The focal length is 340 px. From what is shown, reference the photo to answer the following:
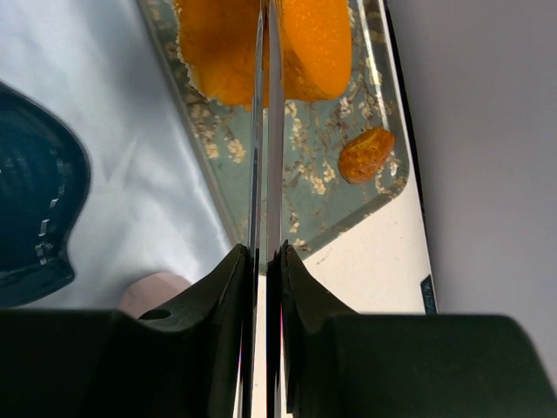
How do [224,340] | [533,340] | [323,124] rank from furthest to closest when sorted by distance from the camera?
[533,340], [323,124], [224,340]

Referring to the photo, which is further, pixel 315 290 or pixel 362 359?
pixel 315 290

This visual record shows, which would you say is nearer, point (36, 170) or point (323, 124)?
point (36, 170)

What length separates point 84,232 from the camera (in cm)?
30.9

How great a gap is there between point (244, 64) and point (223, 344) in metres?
0.182

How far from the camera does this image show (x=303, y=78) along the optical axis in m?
0.200

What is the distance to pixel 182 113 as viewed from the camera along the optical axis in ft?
1.109

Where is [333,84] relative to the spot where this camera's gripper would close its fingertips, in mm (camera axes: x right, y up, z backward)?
(41, 99, -65)

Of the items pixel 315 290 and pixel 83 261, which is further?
pixel 83 261

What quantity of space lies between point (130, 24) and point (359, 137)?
1.000 feet

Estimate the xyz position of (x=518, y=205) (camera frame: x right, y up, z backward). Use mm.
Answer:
(334, 13, -470)

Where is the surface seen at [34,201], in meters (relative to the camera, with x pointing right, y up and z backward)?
(-0.198, 0.010, -0.273)

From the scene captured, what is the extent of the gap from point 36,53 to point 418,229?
0.565m

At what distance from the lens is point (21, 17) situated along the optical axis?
26.6 cm

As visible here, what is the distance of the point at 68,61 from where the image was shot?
0.937 feet

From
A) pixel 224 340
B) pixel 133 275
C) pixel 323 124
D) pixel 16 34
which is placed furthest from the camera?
pixel 323 124

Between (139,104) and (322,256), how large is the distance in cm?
29.8

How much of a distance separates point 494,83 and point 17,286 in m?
0.559

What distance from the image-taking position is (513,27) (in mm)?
389

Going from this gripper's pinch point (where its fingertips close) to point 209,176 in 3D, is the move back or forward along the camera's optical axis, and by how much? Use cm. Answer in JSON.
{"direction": "forward", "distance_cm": 21.4}

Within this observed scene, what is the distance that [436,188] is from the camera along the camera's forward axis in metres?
0.570

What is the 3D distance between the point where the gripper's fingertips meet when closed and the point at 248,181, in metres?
0.250

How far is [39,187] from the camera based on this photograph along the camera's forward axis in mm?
273

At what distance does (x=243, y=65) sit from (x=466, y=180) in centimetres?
44.1

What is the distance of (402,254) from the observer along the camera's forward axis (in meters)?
0.578

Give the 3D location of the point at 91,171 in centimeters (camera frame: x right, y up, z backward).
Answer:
(-16.9, 3.9, -30.6)

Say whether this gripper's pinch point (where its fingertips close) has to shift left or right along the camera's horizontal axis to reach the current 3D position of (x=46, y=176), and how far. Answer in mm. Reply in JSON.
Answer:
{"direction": "left", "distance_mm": 182}
